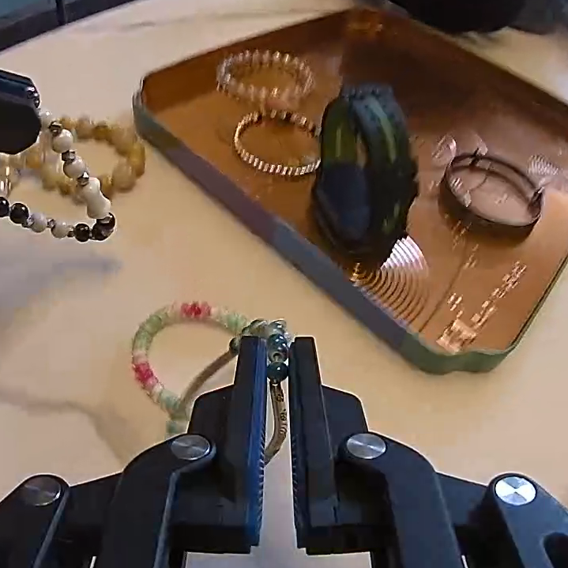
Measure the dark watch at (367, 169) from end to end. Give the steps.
True span ≈ 7.6 cm
Edges: (357, 256), (378, 84)
Apparent span = √((378 - 357)² + (256 - 84)²) = 173 px
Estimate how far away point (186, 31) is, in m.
0.375
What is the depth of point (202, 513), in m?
0.068
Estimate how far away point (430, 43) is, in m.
0.372
